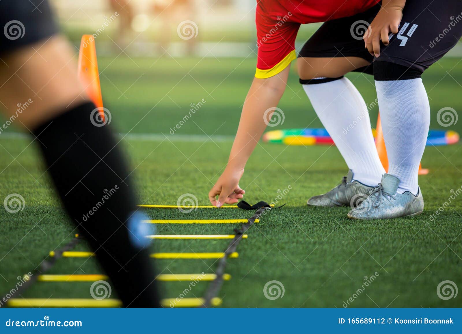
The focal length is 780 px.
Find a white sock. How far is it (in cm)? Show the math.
Pixel: (404, 127)
Edges: (402, 80), (407, 190)
Size in pixels = sqrt((407 - 402)^2 + (190 - 80)^2) = 110 px
True size: about 30.6 cm
Depth = focal length * true size / size in pixels = 780 * 30.6 / 110 = 217.0 cm
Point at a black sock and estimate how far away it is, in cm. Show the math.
Pixel: (100, 199)
Edges: (62, 113), (147, 306)
Size in pixels = sqrt((147 - 62)^2 + (306 - 113)^2) = 211 px
True size: about 36.3 cm
Depth = focal length * true size / size in pixels = 780 * 36.3 / 211 = 134.2 cm
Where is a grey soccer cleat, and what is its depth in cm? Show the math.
Pixel: (388, 202)
Edges: (348, 212), (422, 197)
Size in pixels = sqrt((422 - 348)^2 + (212 - 197)^2) = 76 px
True size: about 21.5 cm
Depth = focal length * true size / size in pixels = 780 * 21.5 / 76 = 220.7 cm
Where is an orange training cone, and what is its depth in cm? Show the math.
Pixel: (90, 70)
Edges: (84, 34), (103, 120)
Size in pixels = sqrt((103 - 84)^2 + (120 - 34)^2) = 88 px
True size: about 28.8 cm
Depth = focal length * true size / size in pixels = 780 * 28.8 / 88 = 255.3 cm
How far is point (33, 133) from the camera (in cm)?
132.7
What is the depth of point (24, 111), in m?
1.31
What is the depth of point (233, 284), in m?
1.73
